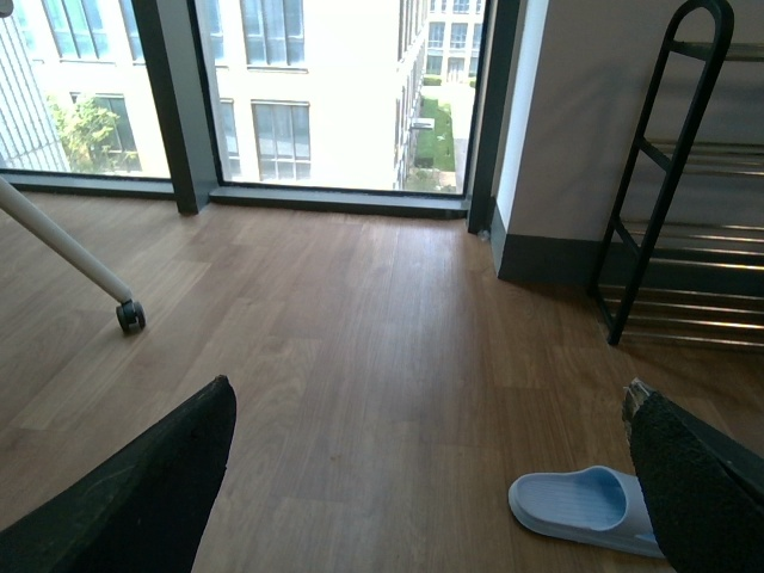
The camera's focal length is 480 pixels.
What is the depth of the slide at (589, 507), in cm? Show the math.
Real size ~ 9.6 cm
Endpoints: (582, 542), (598, 465)
Apparent size = sqrt((598 - 582)**2 + (542 - 465)**2) = 79 px
Depth = focal length * real size / apparent size = 480 * 9.6 / 79 = 58.3 cm
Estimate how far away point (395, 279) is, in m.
1.090
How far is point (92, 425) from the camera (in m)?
0.712
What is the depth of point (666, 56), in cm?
76.3
